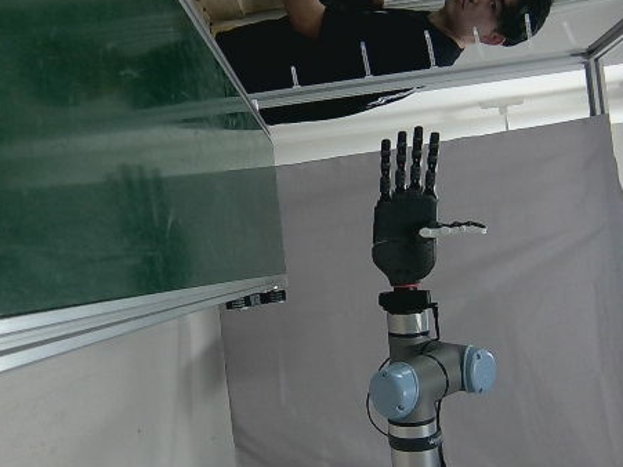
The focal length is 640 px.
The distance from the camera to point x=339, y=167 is 1.52 meters.
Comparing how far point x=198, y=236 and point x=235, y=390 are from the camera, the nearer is point x=198, y=236.
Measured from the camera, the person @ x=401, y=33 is 1.57 meters away.
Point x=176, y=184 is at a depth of 0.48 meters.
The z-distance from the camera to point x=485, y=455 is 1.45 meters.
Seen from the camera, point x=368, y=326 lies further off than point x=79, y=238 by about 1.20 meters.
